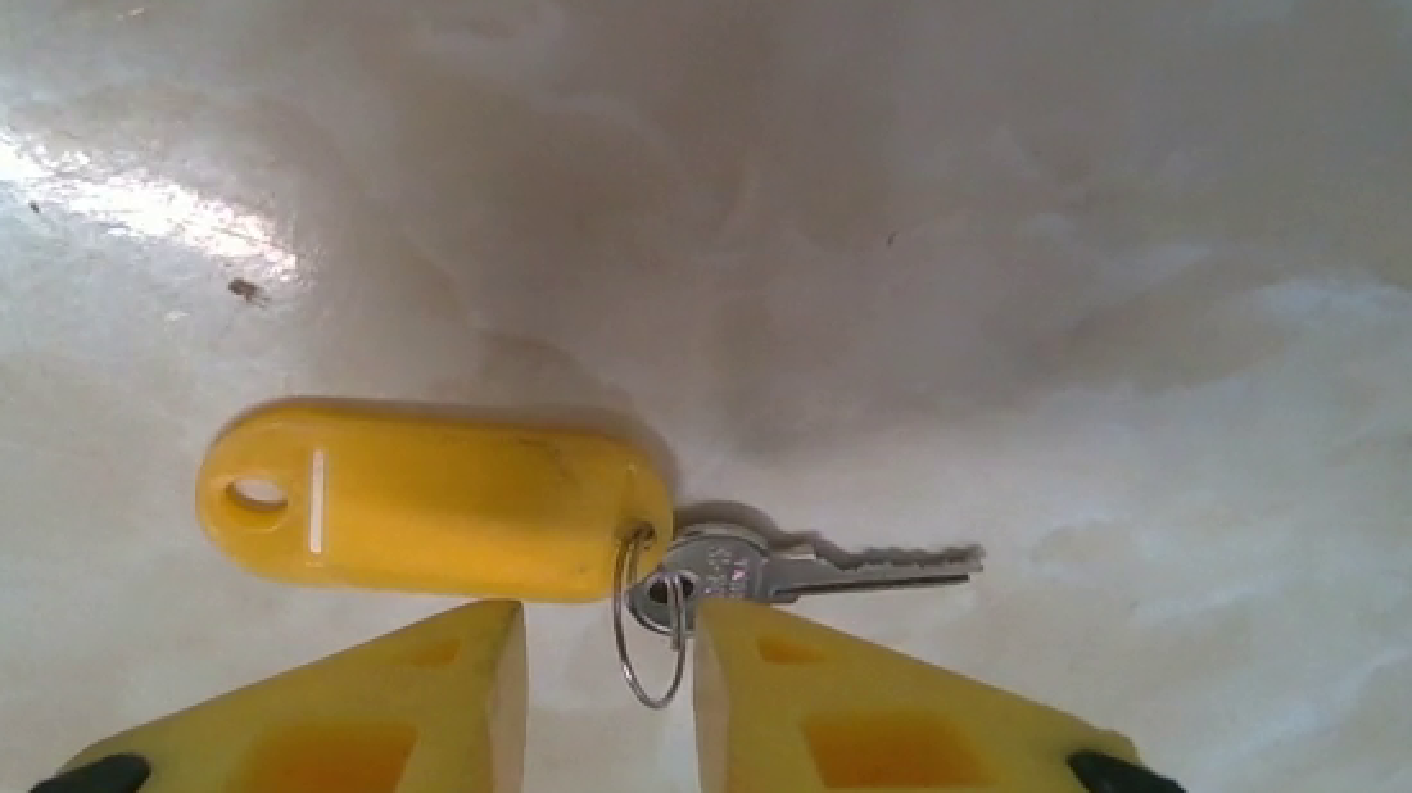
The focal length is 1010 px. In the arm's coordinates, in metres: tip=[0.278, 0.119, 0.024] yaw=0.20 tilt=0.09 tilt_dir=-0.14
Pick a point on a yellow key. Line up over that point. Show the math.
Yellow key: at (324, 491)
Going straight down, the gripper lands at: (600, 541)
Gap right in the image ~ -0.027 m
Gap up in the image ~ 0.008 m
Image right, in the arm's axes = (cos(yaw), sin(yaw)) = (cos(0.20), sin(0.20)) = (0.980, 0.199)
Image up, in the arm's axes = (-sin(yaw), cos(yaw)) = (-0.199, 0.980)
Move = gap right * image right + gap up * image up = -0.027 * (0.980, 0.199) + 0.008 * (-0.199, 0.980) = (-0.028, 0.002) m
Goal = tip + move = (0.278, 0.119) + (-0.028, 0.002) = (0.250, 0.121) m
Length of the move = sqrt((-0.028)**2 + 0.002**2) = 0.028 m
Lined up to begin with (within 0.02 m)? 0.028 >= 0.02, so no
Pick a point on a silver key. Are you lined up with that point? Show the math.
Silver key: at (717, 560)
Going straight down, the gripper lands at: (600, 541)
Gap right in the image ~ 0.014 m
Gap up in the image ~ -0.008 m
Image right, in the arm's axes = (cos(yaw), sin(yaw)) = (cos(0.20), sin(0.20)) = (0.980, 0.199)
Image up, in the arm's axes = (-sin(yaw), cos(yaw)) = (-0.199, 0.980)
Move = gap right * image right + gap up * image up = 0.014 * (0.980, 0.199) + (-0.008) * (-0.199, 0.980) = (0.015, -0.005) m
Goal = tip + move = (0.278, 0.119) + (0.015, -0.005) = (0.293, 0.114) m
Length of the move = sqrt(0.015**2 + (-0.005)**2) = 0.016 m
Lined up (within 0.02 m)? 0.016 < 0.02, so yes
